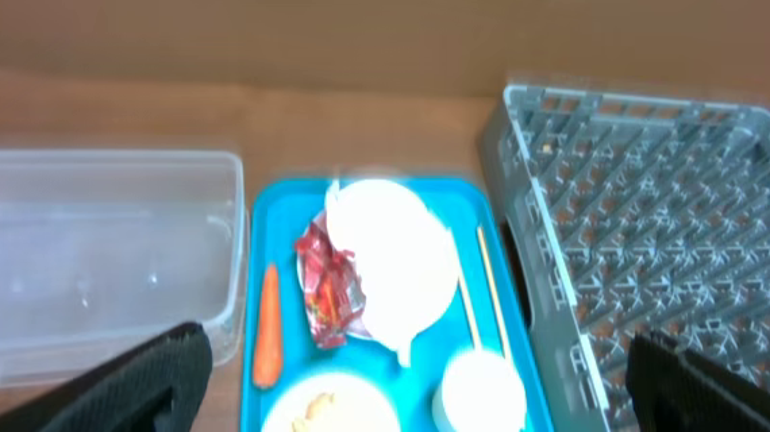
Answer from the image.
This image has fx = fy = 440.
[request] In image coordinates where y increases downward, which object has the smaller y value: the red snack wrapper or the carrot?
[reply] the red snack wrapper
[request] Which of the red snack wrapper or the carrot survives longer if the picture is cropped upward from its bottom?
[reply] the red snack wrapper
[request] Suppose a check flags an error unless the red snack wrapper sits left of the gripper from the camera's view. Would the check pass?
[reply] yes
